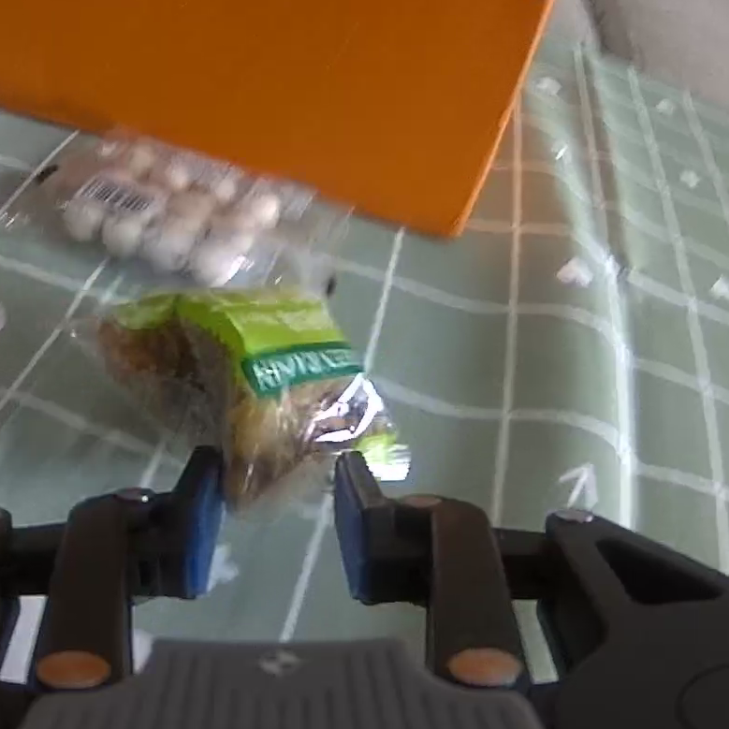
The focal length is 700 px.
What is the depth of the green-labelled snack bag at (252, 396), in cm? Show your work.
True span: about 4.1 cm
Edge pixels: (235, 290), (268, 494)
Span in the image = sqrt((268 - 235)^2 + (494 - 290)^2) = 207 px
Distance from the camera = focal length * true span / span in the image = 700 * 4.1 / 207 = 13.9 cm
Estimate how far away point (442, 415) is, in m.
0.211
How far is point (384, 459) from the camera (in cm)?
14.0
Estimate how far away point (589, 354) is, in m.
0.230
